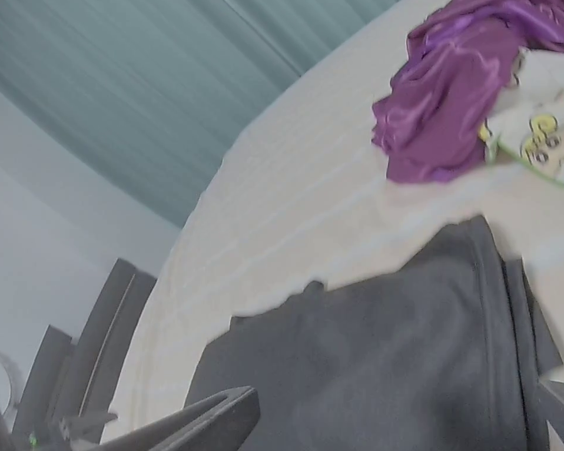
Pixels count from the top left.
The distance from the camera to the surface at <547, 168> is 14.1 cm.
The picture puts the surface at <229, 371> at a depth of 29.5 cm.
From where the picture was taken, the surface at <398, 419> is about 13.5 cm away.
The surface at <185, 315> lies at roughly 55.5 cm from the camera.
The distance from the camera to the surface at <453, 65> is 17.4 cm.
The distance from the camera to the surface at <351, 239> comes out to 28.2 cm.
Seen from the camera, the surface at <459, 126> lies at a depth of 17.5 cm.
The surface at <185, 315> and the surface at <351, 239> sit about 39.3 cm from each other.
